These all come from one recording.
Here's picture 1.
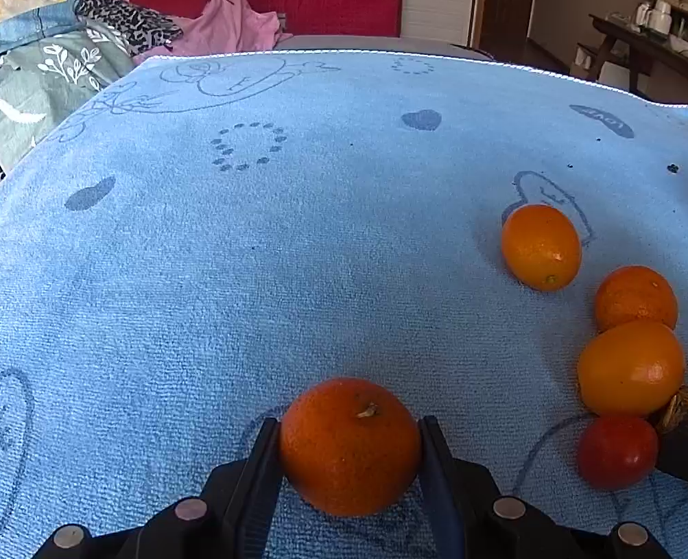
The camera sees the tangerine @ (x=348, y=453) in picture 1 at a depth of 9.4cm.
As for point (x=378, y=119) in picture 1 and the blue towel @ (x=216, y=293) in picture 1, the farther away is point (x=378, y=119) in picture 1.
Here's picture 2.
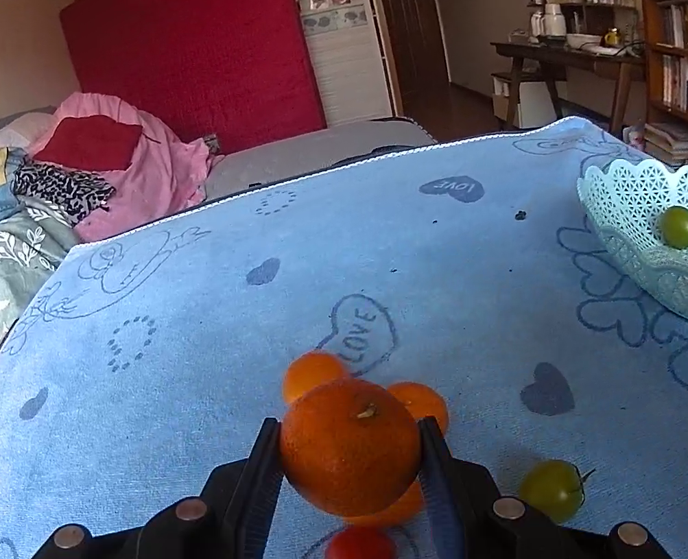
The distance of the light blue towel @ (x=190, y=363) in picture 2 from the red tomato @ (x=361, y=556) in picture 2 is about 19.2cm.
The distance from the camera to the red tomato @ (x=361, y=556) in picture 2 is 13.6cm.
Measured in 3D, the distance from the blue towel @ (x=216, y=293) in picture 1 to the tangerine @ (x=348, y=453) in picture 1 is 9.9cm.
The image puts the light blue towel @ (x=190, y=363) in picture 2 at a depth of 28.2cm.
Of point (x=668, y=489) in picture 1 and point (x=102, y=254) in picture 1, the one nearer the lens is point (x=668, y=489) in picture 1.
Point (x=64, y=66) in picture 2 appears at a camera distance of 244.3cm.
